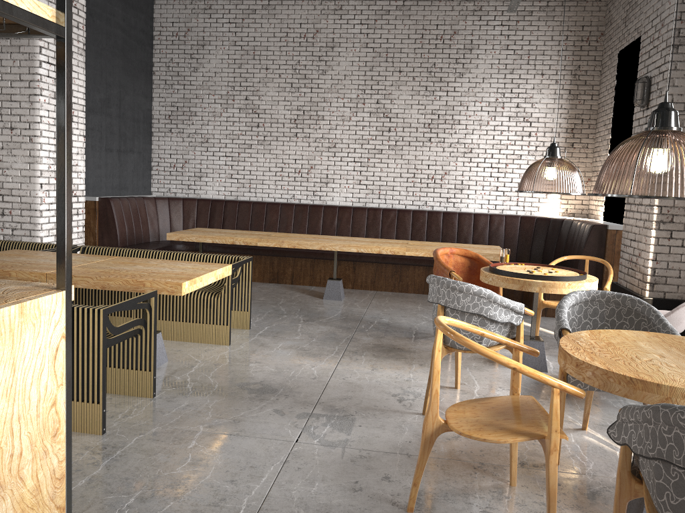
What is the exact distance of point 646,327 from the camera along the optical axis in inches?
135

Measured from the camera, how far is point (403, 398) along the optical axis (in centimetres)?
415

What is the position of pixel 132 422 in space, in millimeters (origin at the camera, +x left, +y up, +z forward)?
(1248, -1061, 3529)

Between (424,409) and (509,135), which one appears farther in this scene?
(509,135)

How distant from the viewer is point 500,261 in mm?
5242

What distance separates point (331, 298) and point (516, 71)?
4.35 metres

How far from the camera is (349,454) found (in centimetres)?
325

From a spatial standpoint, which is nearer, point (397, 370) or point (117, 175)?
point (397, 370)

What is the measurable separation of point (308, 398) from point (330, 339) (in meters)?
1.56

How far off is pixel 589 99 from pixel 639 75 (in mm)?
2862

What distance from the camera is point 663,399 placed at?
216cm

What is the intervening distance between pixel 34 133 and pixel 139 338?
10.8ft

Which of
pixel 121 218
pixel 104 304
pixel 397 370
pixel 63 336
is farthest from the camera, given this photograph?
pixel 121 218

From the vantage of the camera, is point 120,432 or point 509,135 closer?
point 120,432

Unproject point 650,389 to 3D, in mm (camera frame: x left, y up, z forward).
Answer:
(-1135, -537, 2186)

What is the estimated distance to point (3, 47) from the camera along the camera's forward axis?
600cm

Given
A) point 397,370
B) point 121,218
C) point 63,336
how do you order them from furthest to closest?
1. point 121,218
2. point 397,370
3. point 63,336

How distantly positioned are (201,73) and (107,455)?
7.40 meters

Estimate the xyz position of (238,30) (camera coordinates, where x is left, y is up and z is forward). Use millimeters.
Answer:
(1616, 3330, 9215)

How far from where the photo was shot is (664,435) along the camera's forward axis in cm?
176

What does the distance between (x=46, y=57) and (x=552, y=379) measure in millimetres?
5885

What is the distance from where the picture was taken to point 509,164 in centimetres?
881

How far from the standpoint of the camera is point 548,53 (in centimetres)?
858
